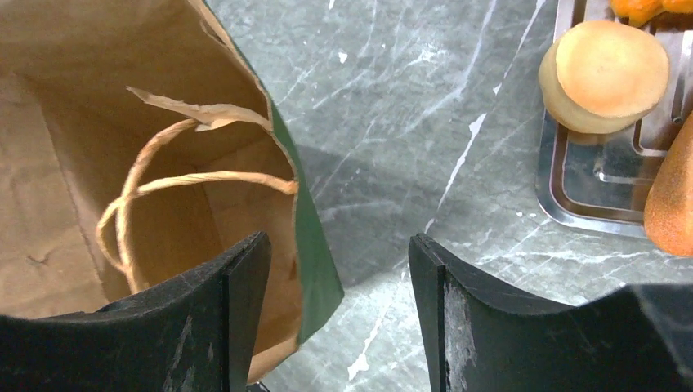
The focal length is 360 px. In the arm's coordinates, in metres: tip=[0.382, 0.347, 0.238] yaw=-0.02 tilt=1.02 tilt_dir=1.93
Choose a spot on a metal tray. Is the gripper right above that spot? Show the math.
Metal tray: pixel (597, 169)
Where the gripper would land: (468, 222)
Gap right in the image ≈ 0.105 m
Gap up in the image ≈ 0.046 m
Image right, in the arm's axes = (cos(yaw), sin(yaw)) = (cos(-0.02), sin(-0.02)) = (1.000, -0.020)
Image up, in the arm's axes = (-sin(yaw), cos(yaw)) = (0.020, 1.000)
Move = gap right * image right + gap up * image up = 0.105 * (1.000, -0.020) + 0.046 * (0.020, 1.000) = (0.106, 0.044) m
New position = tip + move = (0.382, 0.347) + (0.106, 0.044) = (0.488, 0.391) m
Distance to move = sqrt(0.106^2 + 0.044^2) = 0.115 m
Lined up (within 0.02 m)? 0.115 >= 0.02, so no
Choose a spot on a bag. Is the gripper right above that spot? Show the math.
Bag: pixel (87, 187)
Where the gripper would land: (468, 222)
Gap right in the image ≈ -0.153 m
Gap up in the image ≈ 0.025 m
Image right, in the arm's axes = (cos(yaw), sin(yaw)) = (cos(-0.02), sin(-0.02)) = (1.000, -0.020)
Image up, in the arm's axes = (-sin(yaw), cos(yaw)) = (0.020, 1.000)
Move = gap right * image right + gap up * image up = -0.153 * (1.000, -0.020) + 0.025 * (0.020, 1.000) = (-0.152, 0.028) m
New position = tip + move = (0.382, 0.347) + (-0.152, 0.028) = (0.230, 0.375) m
Distance to move = sqrt((-0.152)^2 + 0.028^2) = 0.155 m
Lined up (within 0.02 m)? 0.155 >= 0.02, so no
